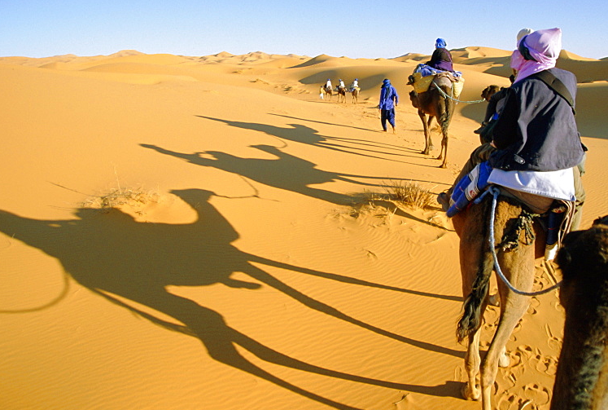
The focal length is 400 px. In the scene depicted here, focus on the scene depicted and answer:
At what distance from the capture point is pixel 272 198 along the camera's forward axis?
299 inches

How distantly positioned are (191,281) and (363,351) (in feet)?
7.60

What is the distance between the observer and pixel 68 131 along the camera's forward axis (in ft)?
34.6

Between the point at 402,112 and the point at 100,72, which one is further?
the point at 100,72

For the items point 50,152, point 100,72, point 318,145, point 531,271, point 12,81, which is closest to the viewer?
point 531,271

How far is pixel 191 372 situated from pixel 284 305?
129cm

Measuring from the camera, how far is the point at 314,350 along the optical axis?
13.7 ft

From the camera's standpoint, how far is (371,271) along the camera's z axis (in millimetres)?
5447

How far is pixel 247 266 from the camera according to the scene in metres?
5.52

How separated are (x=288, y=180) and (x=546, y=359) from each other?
5851mm

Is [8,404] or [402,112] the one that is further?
[402,112]

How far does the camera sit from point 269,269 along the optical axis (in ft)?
18.0

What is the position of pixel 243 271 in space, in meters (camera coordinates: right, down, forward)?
(-0.78, 0.88, 5.39)

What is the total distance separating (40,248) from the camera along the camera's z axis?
5.87 meters

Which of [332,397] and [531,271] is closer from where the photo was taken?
[531,271]

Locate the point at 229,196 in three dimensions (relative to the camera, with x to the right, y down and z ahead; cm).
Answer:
(-135, -15, 751)

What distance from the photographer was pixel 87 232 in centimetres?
624

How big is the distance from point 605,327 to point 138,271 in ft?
16.8

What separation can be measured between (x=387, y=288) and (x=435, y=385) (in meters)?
1.62

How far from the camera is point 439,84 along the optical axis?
9.01m

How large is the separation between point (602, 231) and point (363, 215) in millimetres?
5406

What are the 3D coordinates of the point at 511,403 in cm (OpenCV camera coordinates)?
(180, 171, 333)

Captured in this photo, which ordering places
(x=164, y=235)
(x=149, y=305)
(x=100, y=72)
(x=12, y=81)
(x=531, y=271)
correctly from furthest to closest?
(x=100, y=72) → (x=12, y=81) → (x=164, y=235) → (x=149, y=305) → (x=531, y=271)
